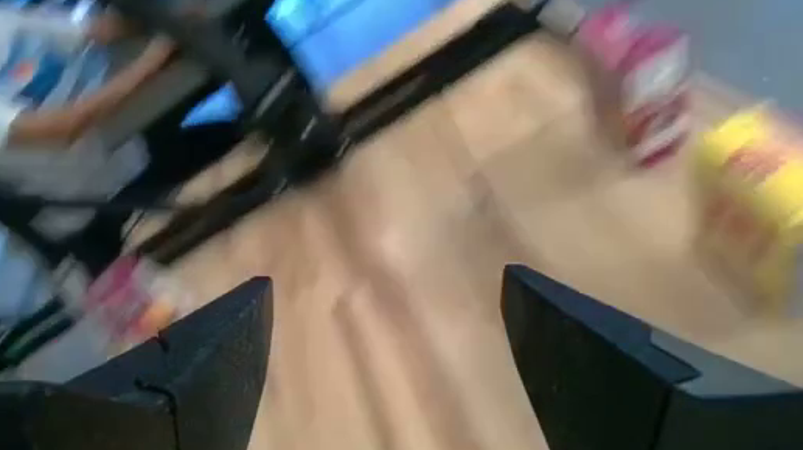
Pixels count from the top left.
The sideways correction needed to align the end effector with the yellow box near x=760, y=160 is 21 cm to the right.
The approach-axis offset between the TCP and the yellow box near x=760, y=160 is 16 cm.
